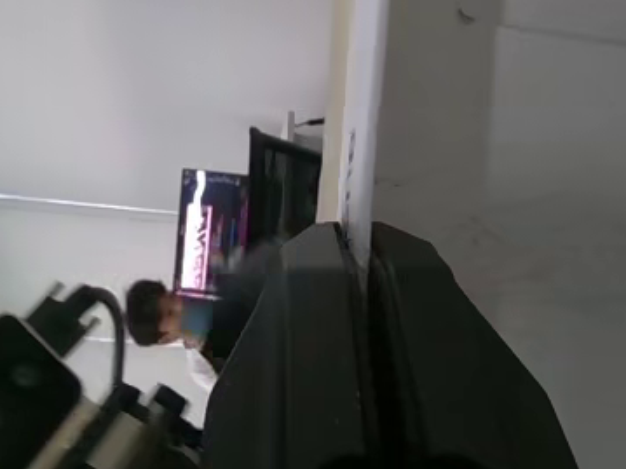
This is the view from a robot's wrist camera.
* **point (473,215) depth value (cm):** 13
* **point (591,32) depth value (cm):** 14
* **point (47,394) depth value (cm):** 22
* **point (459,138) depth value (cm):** 12
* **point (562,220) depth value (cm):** 13
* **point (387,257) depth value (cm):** 8
